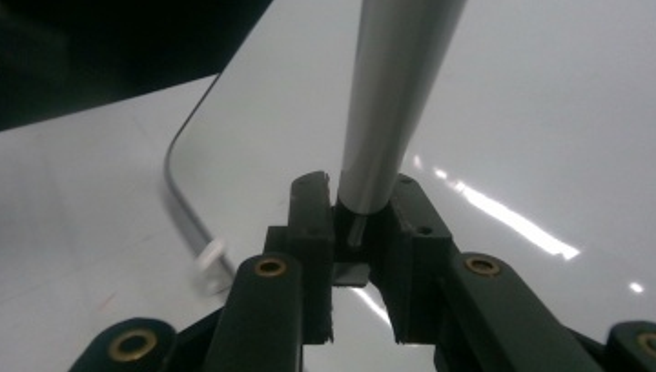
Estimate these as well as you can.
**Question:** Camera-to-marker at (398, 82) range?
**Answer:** 2.2 inches

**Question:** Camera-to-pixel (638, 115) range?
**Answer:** 5.9 inches

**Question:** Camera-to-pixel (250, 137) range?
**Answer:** 10.4 inches

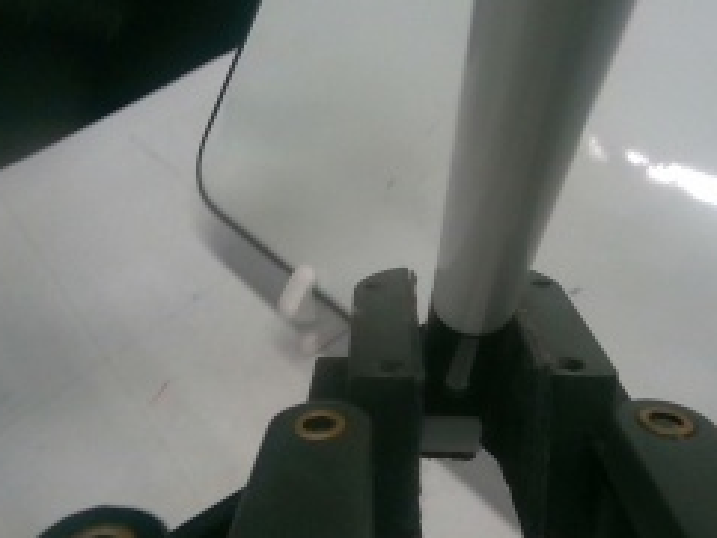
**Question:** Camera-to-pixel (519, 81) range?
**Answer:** 2.1 inches

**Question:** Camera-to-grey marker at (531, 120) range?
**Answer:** 2.2 inches

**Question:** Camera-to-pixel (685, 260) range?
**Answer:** 6.3 inches

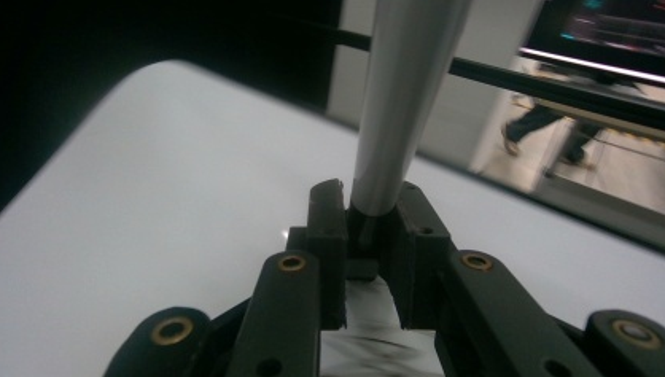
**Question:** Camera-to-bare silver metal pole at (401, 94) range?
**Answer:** 2.2 inches

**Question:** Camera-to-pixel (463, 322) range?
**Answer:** 2.4 inches

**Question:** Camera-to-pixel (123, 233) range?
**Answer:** 5.9 inches

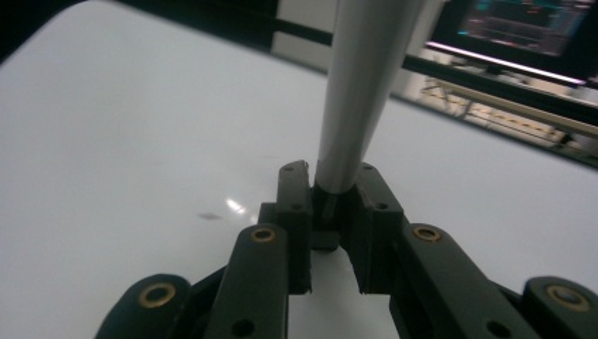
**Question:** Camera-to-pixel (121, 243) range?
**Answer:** 5.2 inches

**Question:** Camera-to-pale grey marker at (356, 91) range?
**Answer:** 2.2 inches

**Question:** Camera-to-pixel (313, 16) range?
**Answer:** 58.6 inches

